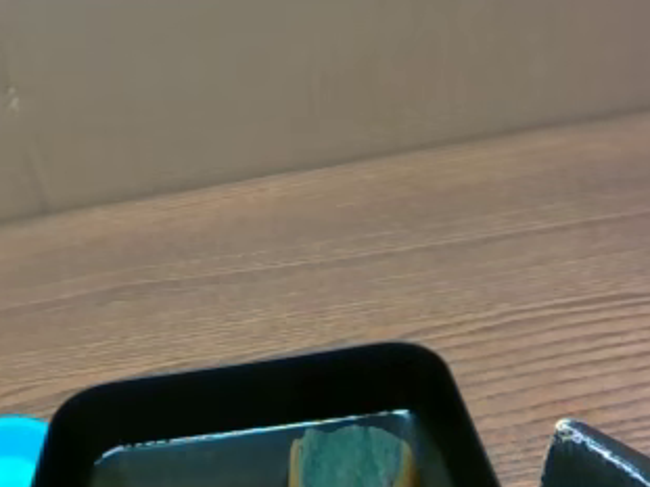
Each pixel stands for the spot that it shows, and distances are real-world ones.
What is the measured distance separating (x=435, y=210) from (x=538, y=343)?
171mm

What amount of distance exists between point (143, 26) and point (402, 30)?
0.222 meters

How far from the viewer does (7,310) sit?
481 millimetres

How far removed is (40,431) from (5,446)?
0.074 feet

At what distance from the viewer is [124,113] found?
58.4cm

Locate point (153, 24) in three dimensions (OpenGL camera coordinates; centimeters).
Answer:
(-14.4, 18.5, -54.9)

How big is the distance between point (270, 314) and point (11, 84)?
31.8cm

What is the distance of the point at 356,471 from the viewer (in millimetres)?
290

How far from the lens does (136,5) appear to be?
53.9cm

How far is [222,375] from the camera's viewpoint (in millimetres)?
335

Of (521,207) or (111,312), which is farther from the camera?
(521,207)

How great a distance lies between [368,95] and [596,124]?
21.0 cm

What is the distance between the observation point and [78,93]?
1.859ft

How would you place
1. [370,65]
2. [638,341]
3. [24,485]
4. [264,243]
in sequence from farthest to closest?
[370,65] → [264,243] → [638,341] → [24,485]

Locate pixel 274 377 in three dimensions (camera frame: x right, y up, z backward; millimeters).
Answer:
(-26, -66, -338)

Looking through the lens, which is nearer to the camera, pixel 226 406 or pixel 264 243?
pixel 226 406

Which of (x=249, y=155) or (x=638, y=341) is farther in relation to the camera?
(x=249, y=155)

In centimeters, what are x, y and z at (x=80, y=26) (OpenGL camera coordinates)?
(-20.5, 18.3, -53.8)

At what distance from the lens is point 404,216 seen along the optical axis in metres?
0.541

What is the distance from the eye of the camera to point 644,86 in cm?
66.2

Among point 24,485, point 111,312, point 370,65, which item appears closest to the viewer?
point 24,485

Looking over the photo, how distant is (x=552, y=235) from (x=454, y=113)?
7.33 inches

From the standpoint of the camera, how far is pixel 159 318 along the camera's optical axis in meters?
0.452
